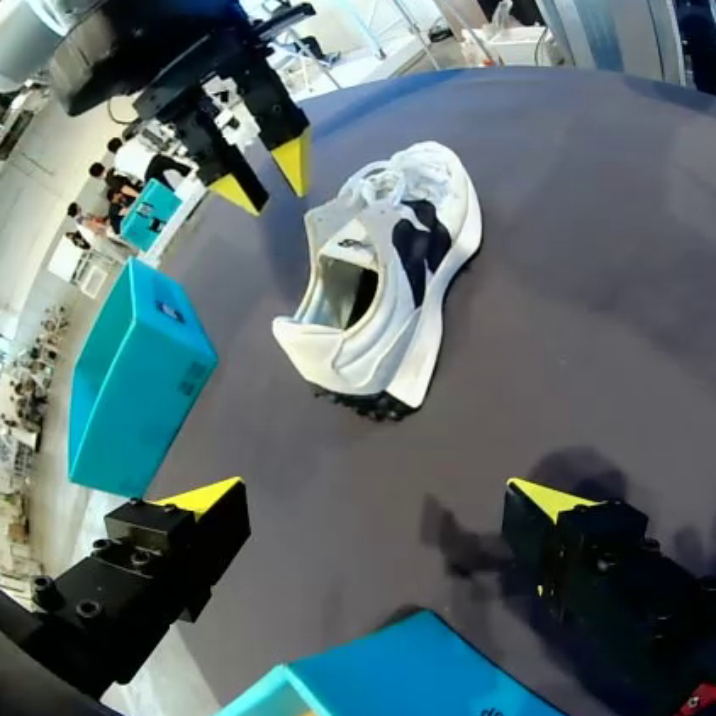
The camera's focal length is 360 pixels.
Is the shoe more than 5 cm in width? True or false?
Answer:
True
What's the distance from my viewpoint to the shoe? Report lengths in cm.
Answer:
26.0 cm
